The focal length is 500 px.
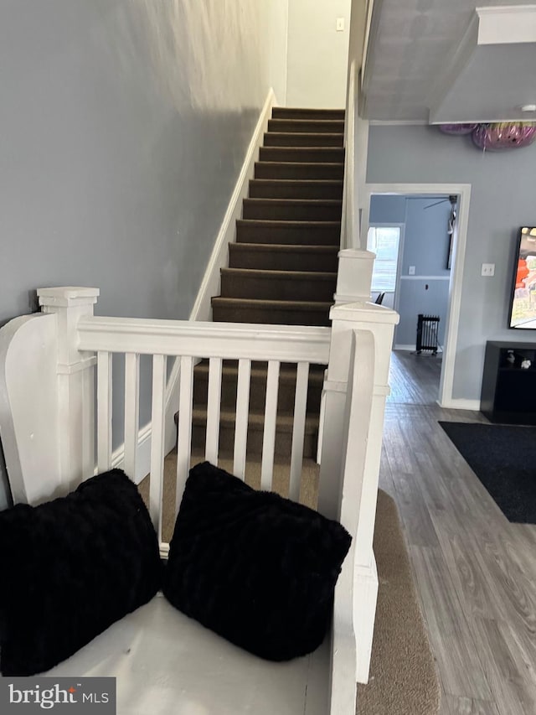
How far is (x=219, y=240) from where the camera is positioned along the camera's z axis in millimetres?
3029

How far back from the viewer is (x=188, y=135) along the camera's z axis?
7.68ft

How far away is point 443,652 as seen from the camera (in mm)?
1605

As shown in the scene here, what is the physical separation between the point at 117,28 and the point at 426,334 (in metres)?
7.06

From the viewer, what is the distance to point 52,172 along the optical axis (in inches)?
48.9

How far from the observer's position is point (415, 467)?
3.13m

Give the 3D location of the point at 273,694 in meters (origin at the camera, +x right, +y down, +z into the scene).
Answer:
(0.01, 0.58, 0.86)

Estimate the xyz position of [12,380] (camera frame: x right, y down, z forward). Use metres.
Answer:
(-0.52, 0.05, 1.02)

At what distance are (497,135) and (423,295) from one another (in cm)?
428

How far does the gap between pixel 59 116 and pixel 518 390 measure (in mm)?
4063

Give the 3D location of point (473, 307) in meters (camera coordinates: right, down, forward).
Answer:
(1.83, -0.45, 4.42)

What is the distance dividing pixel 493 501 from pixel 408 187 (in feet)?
9.16

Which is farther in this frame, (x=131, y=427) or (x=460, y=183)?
(x=460, y=183)

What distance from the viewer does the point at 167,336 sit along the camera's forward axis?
1153mm

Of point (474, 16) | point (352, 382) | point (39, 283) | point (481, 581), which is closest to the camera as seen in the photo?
point (352, 382)

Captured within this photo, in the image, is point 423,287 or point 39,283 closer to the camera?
point 39,283

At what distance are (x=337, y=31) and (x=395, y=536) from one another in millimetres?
5850

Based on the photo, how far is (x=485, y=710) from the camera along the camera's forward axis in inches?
54.6

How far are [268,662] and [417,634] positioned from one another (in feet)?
2.84

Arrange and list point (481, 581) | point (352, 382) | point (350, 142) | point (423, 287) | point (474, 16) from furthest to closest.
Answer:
1. point (423, 287)
2. point (350, 142)
3. point (474, 16)
4. point (481, 581)
5. point (352, 382)

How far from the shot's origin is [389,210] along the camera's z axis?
809 centimetres

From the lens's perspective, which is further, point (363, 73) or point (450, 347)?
point (450, 347)

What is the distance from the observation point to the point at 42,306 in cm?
117
